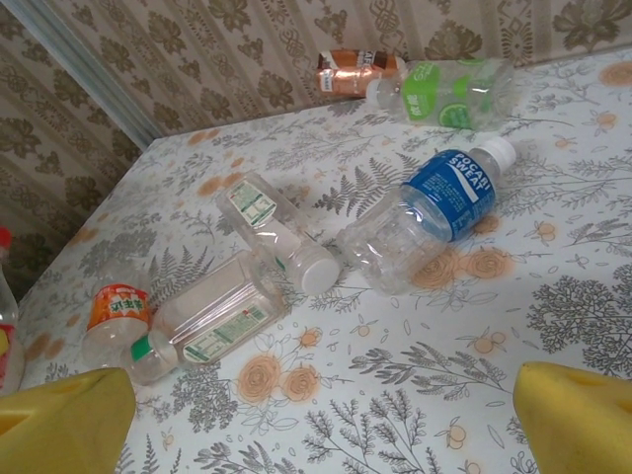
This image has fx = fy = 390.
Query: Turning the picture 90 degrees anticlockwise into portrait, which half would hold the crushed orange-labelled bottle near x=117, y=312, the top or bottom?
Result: Bottom.
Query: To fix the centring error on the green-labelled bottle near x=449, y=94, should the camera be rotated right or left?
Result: Right.
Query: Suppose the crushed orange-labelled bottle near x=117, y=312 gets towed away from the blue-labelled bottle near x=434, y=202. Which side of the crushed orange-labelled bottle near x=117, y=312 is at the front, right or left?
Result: Left.
